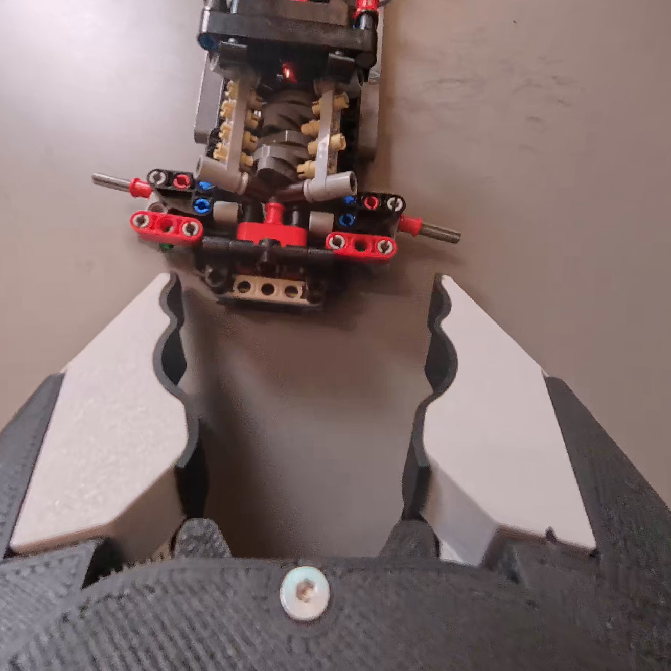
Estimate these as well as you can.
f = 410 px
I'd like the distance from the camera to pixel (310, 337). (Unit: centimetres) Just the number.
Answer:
15.7
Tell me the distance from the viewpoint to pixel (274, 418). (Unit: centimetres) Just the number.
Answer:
15.0
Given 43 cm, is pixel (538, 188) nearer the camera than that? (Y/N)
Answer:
Y
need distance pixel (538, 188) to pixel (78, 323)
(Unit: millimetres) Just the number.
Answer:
194
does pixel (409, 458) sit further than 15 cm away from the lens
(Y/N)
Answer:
N
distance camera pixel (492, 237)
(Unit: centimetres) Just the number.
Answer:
17.3
